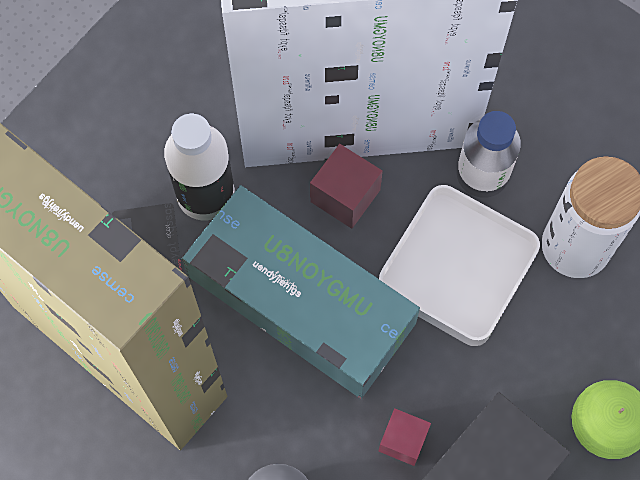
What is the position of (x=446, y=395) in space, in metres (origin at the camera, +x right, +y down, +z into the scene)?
(0.104, 0.128, 1.019)

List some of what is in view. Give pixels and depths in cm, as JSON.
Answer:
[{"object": "box", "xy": [300, 291], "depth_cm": 99.7}, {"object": "tray", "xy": [460, 264], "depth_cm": 105.5}]

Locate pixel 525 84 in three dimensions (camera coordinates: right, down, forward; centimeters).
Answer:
(18.6, -14.0, 111.5)

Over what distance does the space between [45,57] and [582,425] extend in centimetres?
116.4

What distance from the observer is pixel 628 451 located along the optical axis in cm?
96.3

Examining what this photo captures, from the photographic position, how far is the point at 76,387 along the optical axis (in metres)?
1.022

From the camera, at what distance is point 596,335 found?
3.400ft

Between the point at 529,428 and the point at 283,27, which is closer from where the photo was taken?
the point at 283,27

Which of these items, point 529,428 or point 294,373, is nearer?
point 529,428

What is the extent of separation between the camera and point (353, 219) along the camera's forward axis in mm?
1050

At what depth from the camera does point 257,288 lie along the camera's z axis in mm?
997

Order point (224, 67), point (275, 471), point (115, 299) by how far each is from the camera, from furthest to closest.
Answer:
1. point (224, 67)
2. point (275, 471)
3. point (115, 299)

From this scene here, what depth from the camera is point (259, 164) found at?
1.085 m

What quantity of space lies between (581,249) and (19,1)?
1187mm

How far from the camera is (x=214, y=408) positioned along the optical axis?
3.301 ft

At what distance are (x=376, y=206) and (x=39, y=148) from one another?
0.994 feet

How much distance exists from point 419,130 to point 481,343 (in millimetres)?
187

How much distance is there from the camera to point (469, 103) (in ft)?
3.311
